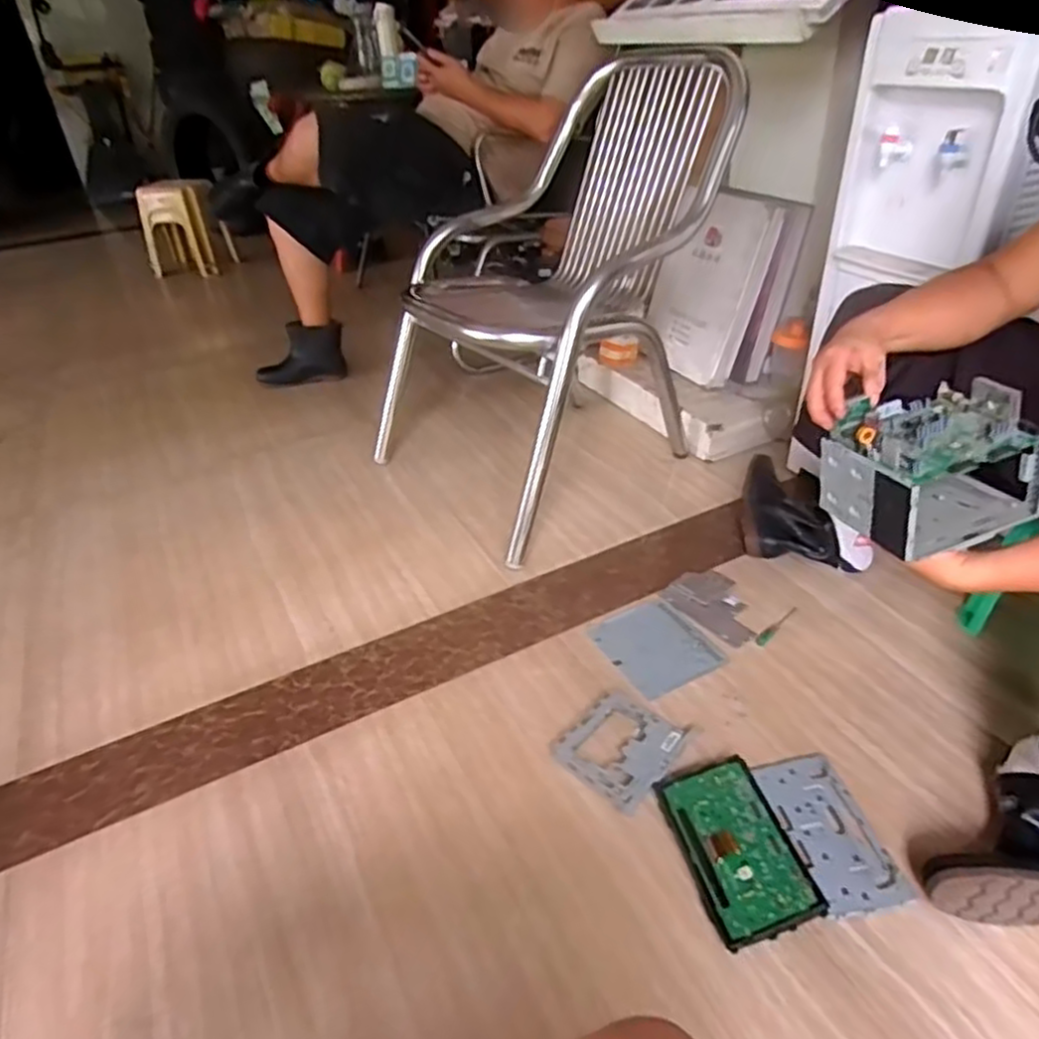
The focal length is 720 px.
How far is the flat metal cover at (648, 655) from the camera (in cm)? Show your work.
Edge pixels: (589, 631), (724, 661)
Physical size: about 22.1 cm
Size in pixels = sqrt((724 - 589)^2 + (661 - 631)^2) = 138 px
Depth = focal length * physical size / size in pixels = 720 * 22.1 / 138 = 115.3 cm
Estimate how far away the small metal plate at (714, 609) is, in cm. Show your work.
Edge pixels: (673, 581), (755, 639)
Physical size: about 16.9 cm
Size in pixels = sqrt((755 - 673)^2 + (639 - 581)^2) = 100 px
Depth = focal length * physical size / size in pixels = 720 * 16.9 / 100 = 121.7 cm
